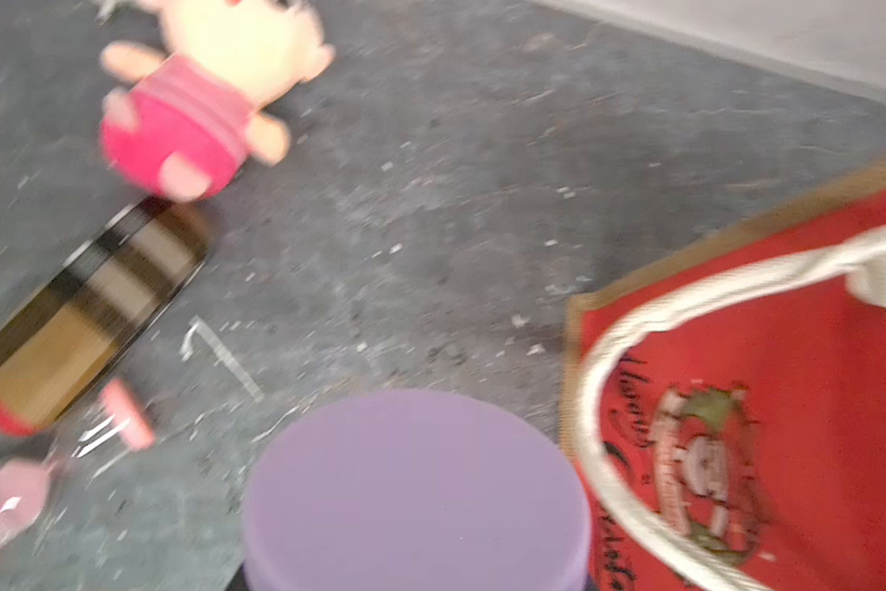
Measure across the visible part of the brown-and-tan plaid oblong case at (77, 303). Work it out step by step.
Actual size ≈ 5.9 cm
Edge pixels: (52, 279), (124, 348)
Size in the image = √((124 − 52)² + (348 − 279)²) = 100 px
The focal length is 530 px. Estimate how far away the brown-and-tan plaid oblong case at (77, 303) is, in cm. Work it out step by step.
Distance from the camera = focal length × actual size ÷ size in the image = 530 × 5.9 ÷ 100 = 31.3 cm
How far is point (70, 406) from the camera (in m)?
0.310
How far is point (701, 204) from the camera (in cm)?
51.8
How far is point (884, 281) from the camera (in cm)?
20.8
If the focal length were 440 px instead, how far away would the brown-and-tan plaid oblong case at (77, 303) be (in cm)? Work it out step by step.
Distance from the camera = focal length × actual size ÷ size in the image = 440 × 5.9 ÷ 100 = 26.0 cm
